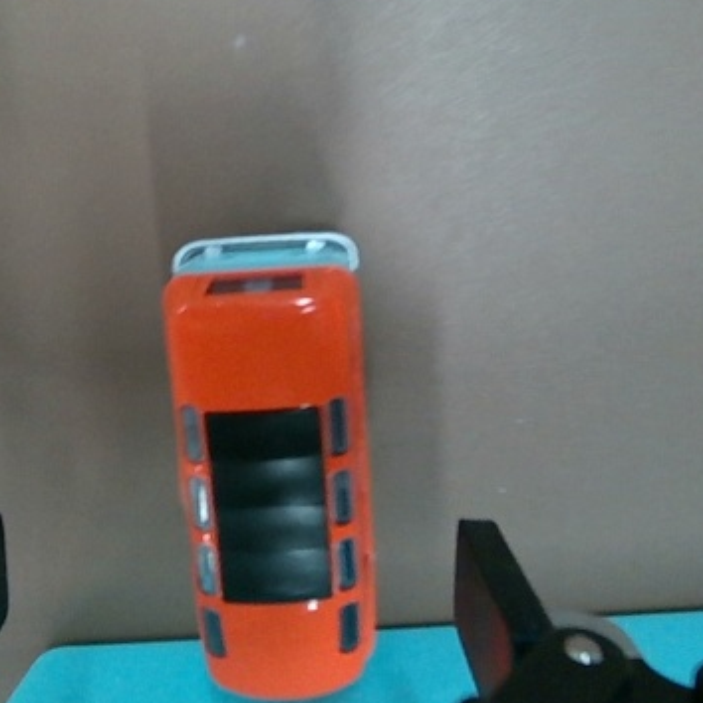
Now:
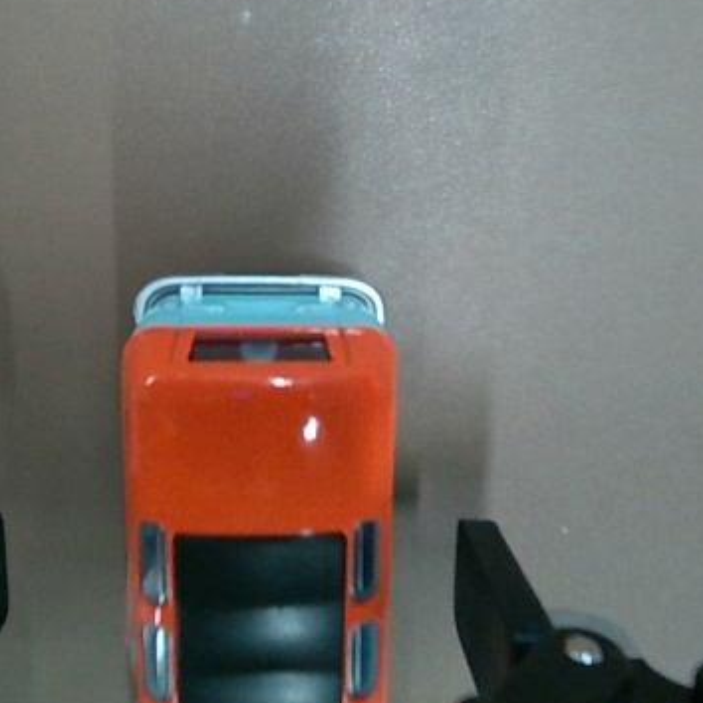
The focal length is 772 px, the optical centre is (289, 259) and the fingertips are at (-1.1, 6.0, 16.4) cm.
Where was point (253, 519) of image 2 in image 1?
[257, 400]
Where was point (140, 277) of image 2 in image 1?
[176, 242]
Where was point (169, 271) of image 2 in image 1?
[198, 234]
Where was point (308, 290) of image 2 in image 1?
[298, 244]
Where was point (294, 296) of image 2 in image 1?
[287, 249]
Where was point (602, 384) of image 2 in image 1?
[542, 306]
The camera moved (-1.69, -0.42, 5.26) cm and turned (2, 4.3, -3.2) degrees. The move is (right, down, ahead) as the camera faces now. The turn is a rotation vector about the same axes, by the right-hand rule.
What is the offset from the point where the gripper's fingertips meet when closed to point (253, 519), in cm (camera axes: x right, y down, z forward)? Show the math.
In image 1: (257, 400)
Lens distortion: small
Without the rotation = (257, 400) rotated by (-2, -4.3, 3.2) degrees = (190, 425)
Disparity in y = 425 - 519 = -94 px
Pixels from centre = 425 - 259 = 166 px
Depth = (focal length * move down - pixels from centre * move ahead) / disparity = (772 * (-0.42) - 166 * 5.26) / (-94) = (-324.24 - 873.16) / (-94) = -1197.4 / (-94) = 12.7 cm
Right of the camera = (x - centre x) * depth / focal length = (253 - 289) * 12.7 / 772 = -0.6 cm
Down from the camera = (y - centre y) * depth / focal length = (519 - 259) * 12.7 / 772 = 4.3 cm
From the fingertips = (right, down, depth) - fingertips = (-0.6, 4.3, 12.7) - (-1.1, 6.0, 16.4) = (0.5, -1.7, -3.7) cm
Would closing now pinch that exact spot? no
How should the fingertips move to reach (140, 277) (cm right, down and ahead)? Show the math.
In image 1: (176, 242)
Lens distortion: small
Without the rotation = (176, 242) rotated by (-2, -4.3, 3.2) degrees = (117, 261)
Disparity in x = 117 - 140 = -23 px
Pixels from centre = 117 - 289 = -172 px
Depth = (focal length * move right - pixels from centre * move ahead) / disparity = (772 * (-1.69) - (-172) * 5.26) / (-23) = (-1304.68 - (-904.72)) / (-23) = -399.96 / (-23) = 17.4 cm
Right of the camera = (x - centre x) * depth / focal length = (140 - 289) * 17.4 / 772 = -3.4 cm
Down from the camera = (y - centre y) * depth / focal length = (277 - 259) * 17.4 / 772 = 0.4 cm
From the fingertips = (right, down, depth) - fingertips = (-3.4, 0.4, 17.4) - (-1.1, 6.0, 16.4) = (-2.3, -5.6, 1.0) cm
Would closing now pinch that exact spot? no
